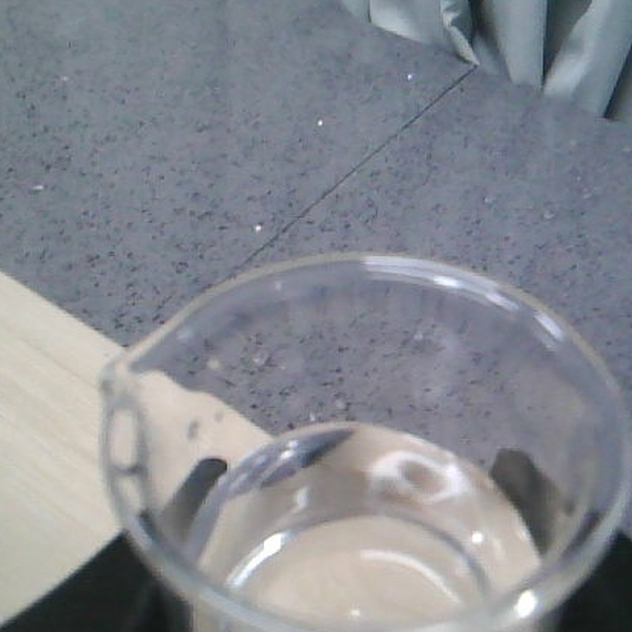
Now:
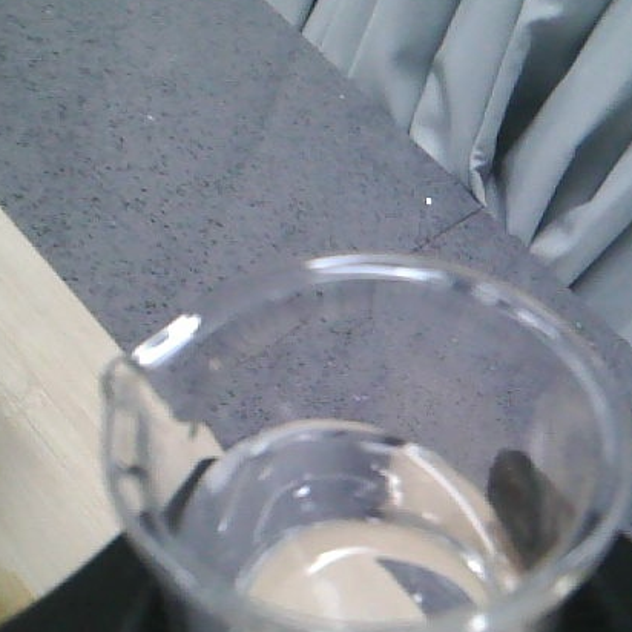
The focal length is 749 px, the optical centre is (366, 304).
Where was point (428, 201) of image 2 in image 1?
[409, 76]
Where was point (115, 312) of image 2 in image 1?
[51, 275]
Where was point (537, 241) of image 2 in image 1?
[549, 77]
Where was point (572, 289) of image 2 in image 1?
[608, 116]
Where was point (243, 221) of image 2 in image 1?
[191, 149]
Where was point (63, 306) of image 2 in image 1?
out of view
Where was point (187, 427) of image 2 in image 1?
moved
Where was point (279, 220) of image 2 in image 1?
[235, 137]
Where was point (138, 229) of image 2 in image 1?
[66, 186]
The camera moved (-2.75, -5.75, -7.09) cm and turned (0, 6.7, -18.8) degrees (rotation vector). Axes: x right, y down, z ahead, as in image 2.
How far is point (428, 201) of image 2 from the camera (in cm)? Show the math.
In image 1: (409, 76)
Lens distortion: small
Corrected for the turn = (409, 76) rotated by (0, -6.7, 18.8) degrees = (394, 89)
Disparity in y = 89 - 201 = -112 px
Pixels from centre = 89 - 304 = -215 px
Depth = (focal length * move down - pixels from centre * move ahead) / disparity = (749 * (-5.75) - (-215) * (-7.09)) / (-112) = (-4306.75 - 1524.35) / (-112) = -5831.1 / (-112) = 52.1 cm
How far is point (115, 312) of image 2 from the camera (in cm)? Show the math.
In image 1: (51, 275)
Lens distortion: small
Corrected for the turn = (51, 275) rotated by (0, -6.7, 18.8) degrees = (-28, 153)
Disparity in y = 153 - 312 = -159 px
Pixels from centre = 153 - 304 = -151 px
Depth = (focal length * move down - pixels from centre * move ahead) / disparity = (749 * (-5.75) - (-151) * (-7.09)) / (-159) = (-4306.75 - 1070.59) / (-159) = -5377.34 / (-159) = 33.8 cm
